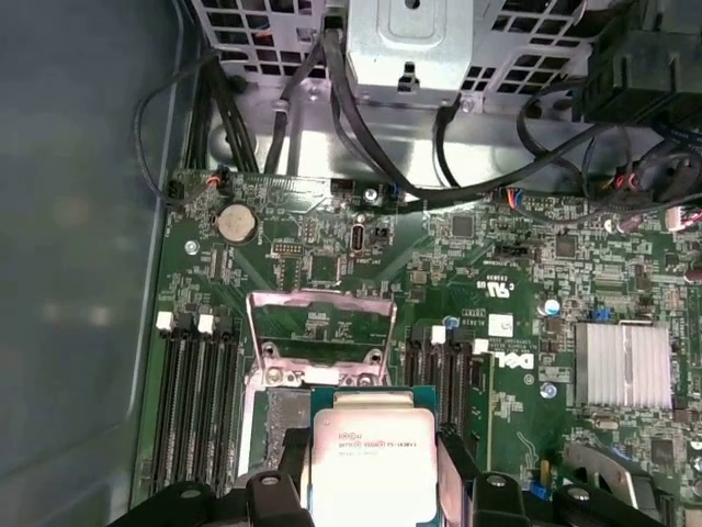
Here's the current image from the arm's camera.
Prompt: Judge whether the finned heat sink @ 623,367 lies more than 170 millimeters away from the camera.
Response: yes

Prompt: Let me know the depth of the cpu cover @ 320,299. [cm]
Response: 23

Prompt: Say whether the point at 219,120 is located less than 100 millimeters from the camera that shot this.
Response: no

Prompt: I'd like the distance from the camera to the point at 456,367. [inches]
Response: 9

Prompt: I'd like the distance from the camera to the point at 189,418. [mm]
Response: 220

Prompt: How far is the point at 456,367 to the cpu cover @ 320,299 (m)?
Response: 0.08

